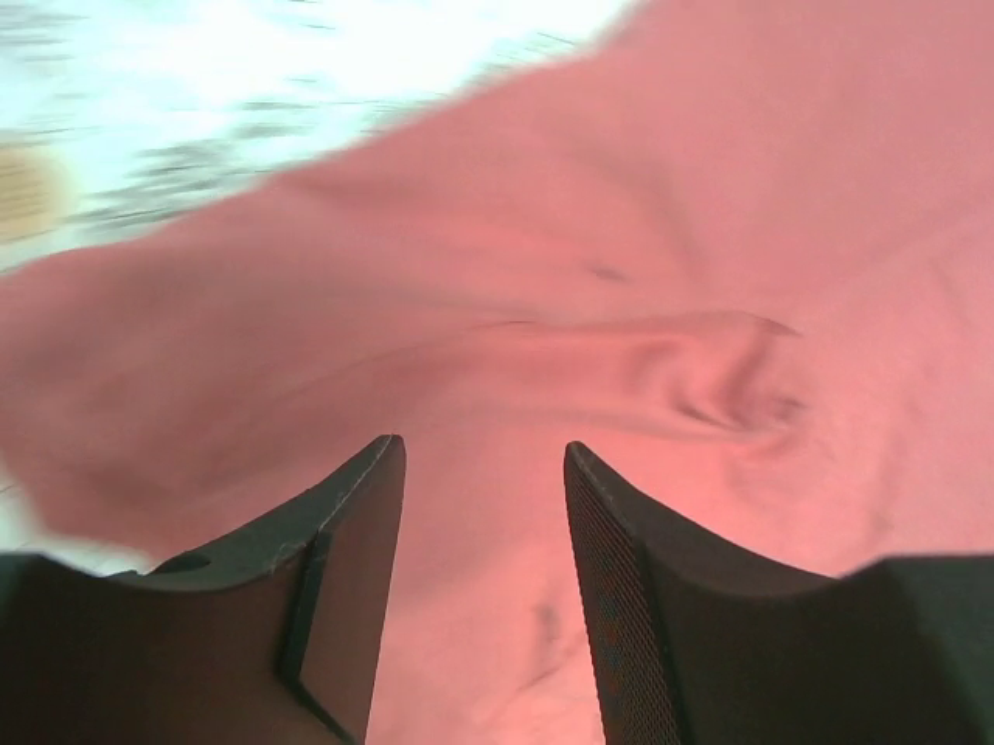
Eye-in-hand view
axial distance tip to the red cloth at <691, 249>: 8.7 cm
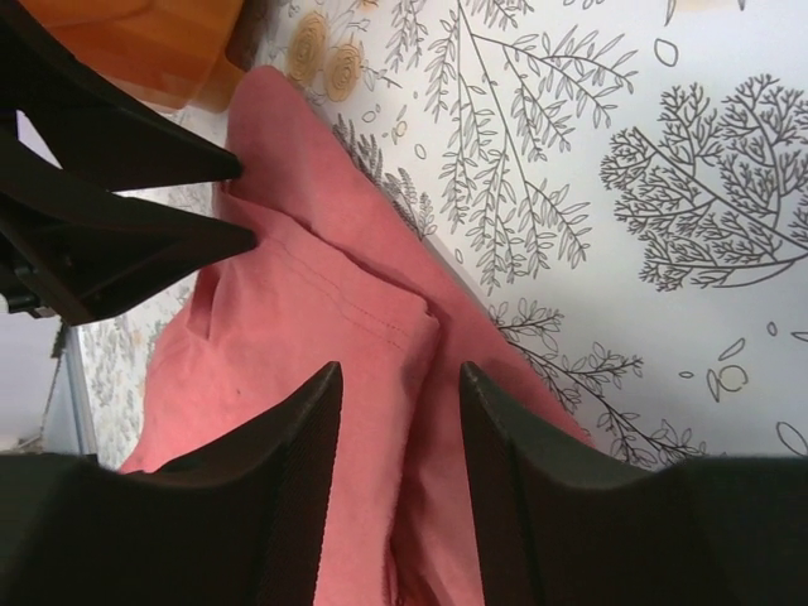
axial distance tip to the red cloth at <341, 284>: 5.2 cm
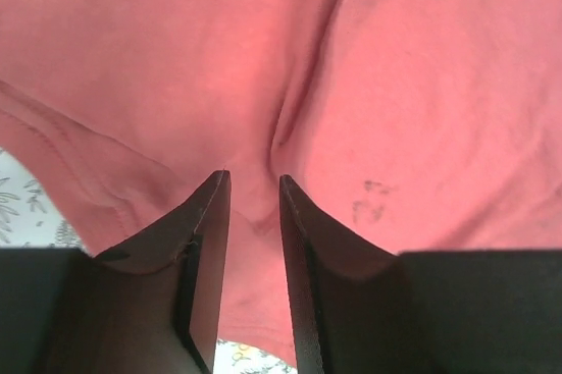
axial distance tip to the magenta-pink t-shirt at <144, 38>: 5.0 cm
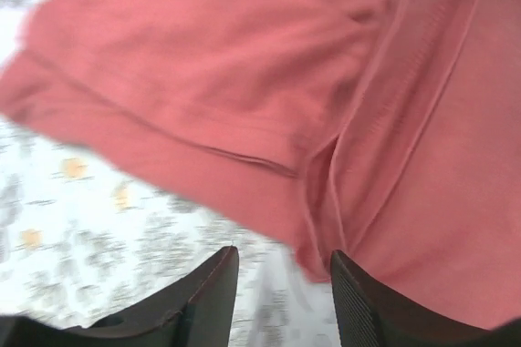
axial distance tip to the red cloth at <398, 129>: 6.6 cm
